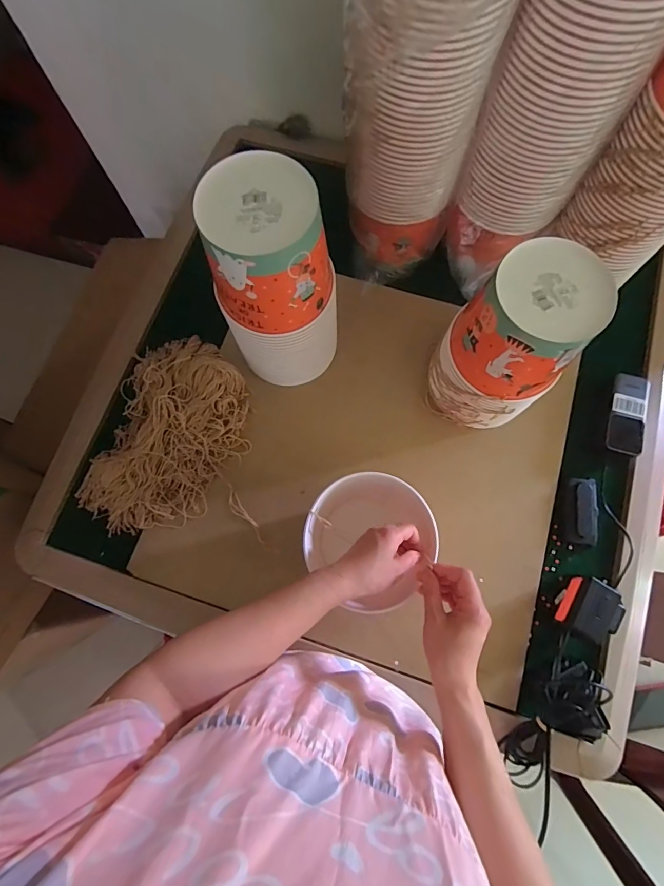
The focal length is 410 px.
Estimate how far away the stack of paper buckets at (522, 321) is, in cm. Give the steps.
Opposite edges: (592, 251), (448, 419)
True size: about 29.9 cm
Size in the image = sqrt((592 - 448)^2 + (419 - 251)^2) = 221 px
Depth = focal length * true size / size in the image = 410 * 29.9 / 221 = 55.5 cm
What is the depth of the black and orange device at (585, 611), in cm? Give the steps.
Opposite edges: (560, 594), (620, 624)
True size: about 9.2 cm
Size in the image = sqrt((620 - 560)^2 + (624 - 594)^2) = 67 px
Depth = focal length * true size / size in the image = 410 * 9.2 / 67 = 56.3 cm
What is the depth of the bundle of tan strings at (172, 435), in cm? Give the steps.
Opposite edges: (197, 336), (111, 534)
True size: about 33.2 cm
Size in the image = sqrt((197 - 111)^2 + (534 - 336)^2) = 216 px
Depth = focal length * true size / size in the image = 410 * 33.2 / 216 = 63.0 cm
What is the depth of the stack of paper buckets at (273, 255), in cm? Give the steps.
Opposite edges: (240, 152), (303, 384)
True size: about 32.4 cm
Size in the image = sqrt((303 - 240)^2 + (384 - 152)^2) = 240 px
Depth = focal length * true size / size in the image = 410 * 32.4 / 240 = 55.4 cm
